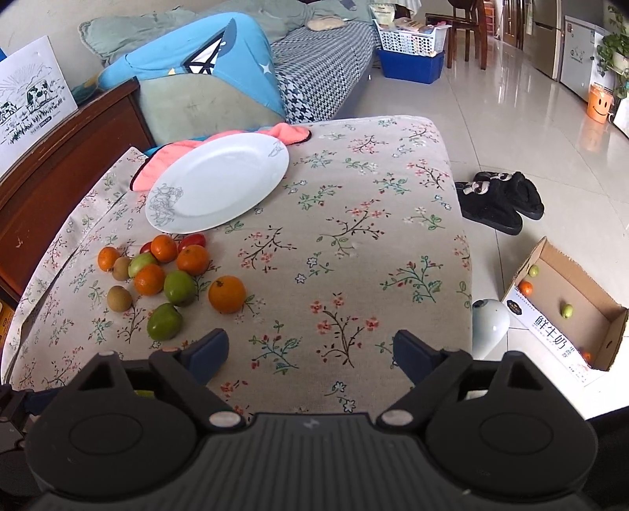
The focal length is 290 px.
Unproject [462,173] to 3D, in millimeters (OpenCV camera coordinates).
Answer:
(491, -291, 820)

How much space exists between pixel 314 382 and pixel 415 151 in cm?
31.2

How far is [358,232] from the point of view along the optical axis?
0.273 metres

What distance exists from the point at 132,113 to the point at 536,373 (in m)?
0.711

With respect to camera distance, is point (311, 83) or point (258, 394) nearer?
point (258, 394)

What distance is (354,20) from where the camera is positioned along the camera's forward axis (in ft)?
4.312

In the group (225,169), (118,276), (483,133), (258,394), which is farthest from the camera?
(483,133)

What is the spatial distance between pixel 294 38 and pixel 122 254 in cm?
129.1

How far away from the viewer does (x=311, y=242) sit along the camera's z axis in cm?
27.2

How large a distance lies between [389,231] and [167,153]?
38.3 cm

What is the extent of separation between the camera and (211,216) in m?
0.315

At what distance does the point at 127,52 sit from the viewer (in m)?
0.552

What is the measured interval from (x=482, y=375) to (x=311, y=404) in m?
0.137

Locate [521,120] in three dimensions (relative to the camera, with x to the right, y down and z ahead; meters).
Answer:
(1.074, -0.733, 1.061)

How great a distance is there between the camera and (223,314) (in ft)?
0.784

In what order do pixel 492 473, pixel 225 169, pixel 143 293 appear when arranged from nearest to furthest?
pixel 492 473 → pixel 143 293 → pixel 225 169

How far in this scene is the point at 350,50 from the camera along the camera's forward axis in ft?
3.198

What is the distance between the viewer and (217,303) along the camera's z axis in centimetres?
22.6

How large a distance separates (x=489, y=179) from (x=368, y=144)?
0.521 meters

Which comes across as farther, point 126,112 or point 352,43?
point 352,43

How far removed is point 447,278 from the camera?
227 millimetres

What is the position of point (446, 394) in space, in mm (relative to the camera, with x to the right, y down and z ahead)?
(35, 33, 63)

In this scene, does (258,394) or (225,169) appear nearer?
(258,394)
